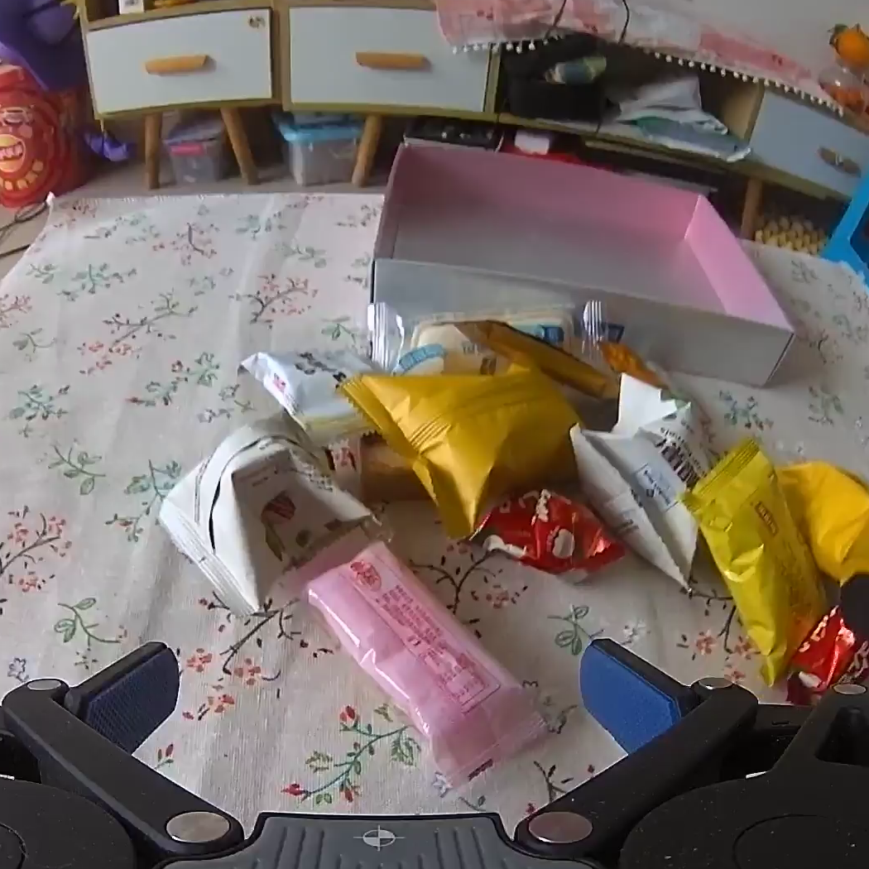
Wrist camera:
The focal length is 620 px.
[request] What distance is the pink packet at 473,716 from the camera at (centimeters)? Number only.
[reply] 18.5
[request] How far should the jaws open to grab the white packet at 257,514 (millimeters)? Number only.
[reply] 60
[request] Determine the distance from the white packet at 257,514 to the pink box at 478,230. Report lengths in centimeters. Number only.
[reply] 30.6
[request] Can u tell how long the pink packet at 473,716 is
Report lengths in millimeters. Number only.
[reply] 89
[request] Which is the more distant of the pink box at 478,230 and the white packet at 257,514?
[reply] pink box
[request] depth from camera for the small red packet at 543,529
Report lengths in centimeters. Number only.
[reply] 22.2
